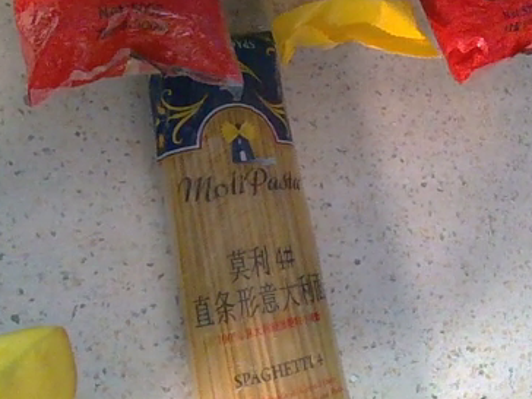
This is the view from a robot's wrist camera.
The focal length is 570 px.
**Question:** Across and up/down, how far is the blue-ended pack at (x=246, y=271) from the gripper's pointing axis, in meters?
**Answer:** left: 0.028m, down: 0.098m

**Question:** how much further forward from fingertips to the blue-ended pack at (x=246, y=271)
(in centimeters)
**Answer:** approx. 14.5cm

